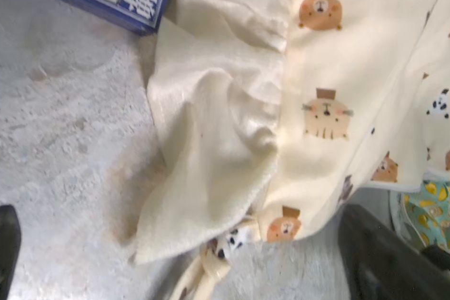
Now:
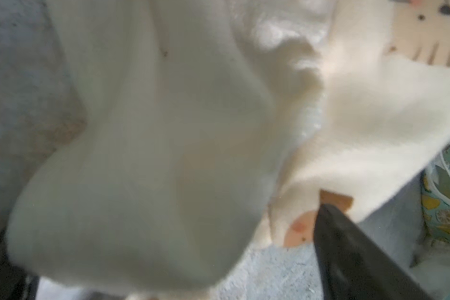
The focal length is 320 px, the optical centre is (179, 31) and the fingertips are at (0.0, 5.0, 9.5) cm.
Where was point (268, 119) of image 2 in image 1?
[252, 167]
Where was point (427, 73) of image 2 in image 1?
[323, 142]
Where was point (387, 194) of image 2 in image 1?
[316, 209]
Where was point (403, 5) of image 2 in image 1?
[308, 111]
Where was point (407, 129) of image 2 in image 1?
[319, 170]
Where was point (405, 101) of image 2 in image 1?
[316, 156]
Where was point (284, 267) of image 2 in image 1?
[279, 287]
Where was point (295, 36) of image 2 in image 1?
[262, 126]
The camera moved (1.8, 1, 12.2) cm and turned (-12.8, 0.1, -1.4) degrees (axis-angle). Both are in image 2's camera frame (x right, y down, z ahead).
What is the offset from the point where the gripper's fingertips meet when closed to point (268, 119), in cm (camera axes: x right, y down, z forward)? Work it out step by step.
In image 1: (252, 167)
Lens distortion: small, but non-square pixels can throw off triangulation
Depth: about 8.7 cm
Right of the camera = (x - centre x) * depth / focal length = (268 - 179) * 8.7 / 320 = 2.4 cm
Down from the camera = (y - centre y) * depth / focal length = (119 - 31) * 8.7 / 320 = 2.4 cm
From the fingertips = (right, down, depth) - fingertips = (2.4, 2.4, 8.7) - (0.0, 5.0, 9.5) = (2.4, -2.6, -0.8) cm
Between the fingers? no
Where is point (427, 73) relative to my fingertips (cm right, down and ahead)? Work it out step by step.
In image 1: (323, 142)
Lens distortion: small
Corrected for the turn = (323, 142) rotated by (12.8, -0.1, 1.4) degrees = (313, 70)
Shift in x = 313 - 427 = -114 px
Pixels from centre = 313 - 179 = 134 px
Depth = (focal length * move right - pixels from centre * move ahead) / shift = (320 * 1.8 - 134 * 12.2) / (-114) = (576 - 1634.8) / (-114) = -1058.8 / (-114) = 9.3 cm
Right of the camera = (x - centre x) * depth / focal length = (427 - 179) * 9.3 / 320 = 7.2 cm
Down from the camera = (y - centre y) * depth / focal length = (73 - 31) * 9.3 / 320 = 1.2 cm
From the fingertips = (right, down, depth) - fingertips = (7.2, 1.2, 9.3) - (0.0, 5.0, 9.5) = (7.2, -3.8, -0.2) cm
Between the fingers? no
